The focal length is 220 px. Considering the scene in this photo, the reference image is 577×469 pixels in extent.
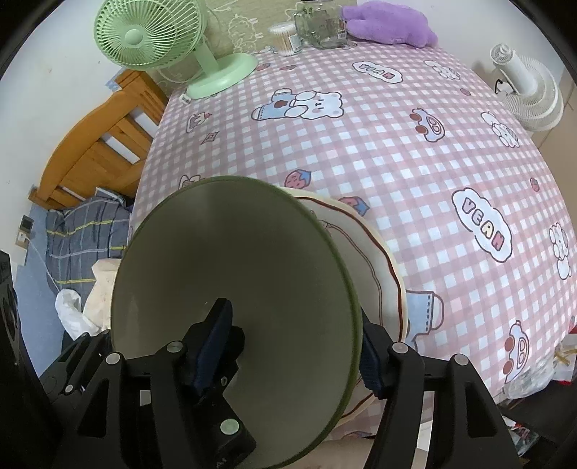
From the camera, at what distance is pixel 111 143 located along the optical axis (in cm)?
53.1

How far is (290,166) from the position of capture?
245mm

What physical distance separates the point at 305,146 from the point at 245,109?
142 mm

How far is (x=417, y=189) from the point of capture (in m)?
0.199

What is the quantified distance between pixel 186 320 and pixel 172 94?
1.884 ft

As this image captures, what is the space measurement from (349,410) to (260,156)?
0.904ft

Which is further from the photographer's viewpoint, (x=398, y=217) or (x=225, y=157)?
(x=225, y=157)

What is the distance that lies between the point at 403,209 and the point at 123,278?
241 millimetres

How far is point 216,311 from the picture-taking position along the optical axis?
0.312ft

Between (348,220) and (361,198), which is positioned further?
(361,198)

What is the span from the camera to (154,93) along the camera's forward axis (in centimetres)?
41.2

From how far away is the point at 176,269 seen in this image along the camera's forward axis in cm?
12.0

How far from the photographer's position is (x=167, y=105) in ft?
1.294

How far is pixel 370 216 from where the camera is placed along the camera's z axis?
204 millimetres

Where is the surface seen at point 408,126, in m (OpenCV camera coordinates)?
(0.156, -0.155, 0.224)

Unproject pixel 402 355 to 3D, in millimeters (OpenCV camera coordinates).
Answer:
(42, 39, 66)

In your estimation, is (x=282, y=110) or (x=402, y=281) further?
(x=282, y=110)
